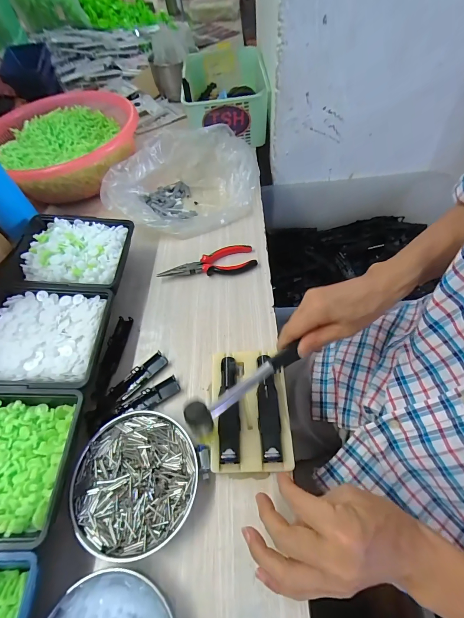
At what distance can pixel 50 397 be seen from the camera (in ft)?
1.109

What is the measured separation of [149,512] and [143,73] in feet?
3.996

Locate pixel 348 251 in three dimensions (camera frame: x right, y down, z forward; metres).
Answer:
(0.307, -0.151, 0.772)

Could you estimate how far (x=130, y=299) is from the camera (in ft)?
1.548

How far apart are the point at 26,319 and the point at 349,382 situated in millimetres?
455

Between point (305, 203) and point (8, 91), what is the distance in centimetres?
92.2

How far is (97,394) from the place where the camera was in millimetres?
386

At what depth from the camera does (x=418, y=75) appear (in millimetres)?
526

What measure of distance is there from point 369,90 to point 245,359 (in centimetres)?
56.5

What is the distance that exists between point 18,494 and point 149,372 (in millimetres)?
177

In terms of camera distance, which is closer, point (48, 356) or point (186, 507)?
point (186, 507)

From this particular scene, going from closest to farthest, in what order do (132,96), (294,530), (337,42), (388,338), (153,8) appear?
(294,530) → (388,338) → (337,42) → (132,96) → (153,8)

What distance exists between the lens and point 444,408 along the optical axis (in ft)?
1.009

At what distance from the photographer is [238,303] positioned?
459 millimetres

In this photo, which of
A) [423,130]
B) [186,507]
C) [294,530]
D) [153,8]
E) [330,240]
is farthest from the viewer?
[153,8]

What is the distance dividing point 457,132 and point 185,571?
2.825 ft

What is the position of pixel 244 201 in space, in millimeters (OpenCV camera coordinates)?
(23, -197, 536)

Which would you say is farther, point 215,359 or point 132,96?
point 132,96

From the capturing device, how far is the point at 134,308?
0.459 meters

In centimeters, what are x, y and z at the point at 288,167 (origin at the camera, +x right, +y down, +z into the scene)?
(12.8, -32.3, 66.6)

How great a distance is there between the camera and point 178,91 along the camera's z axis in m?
0.838

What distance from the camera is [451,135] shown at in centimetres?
60.7

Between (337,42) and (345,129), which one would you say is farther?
(345,129)
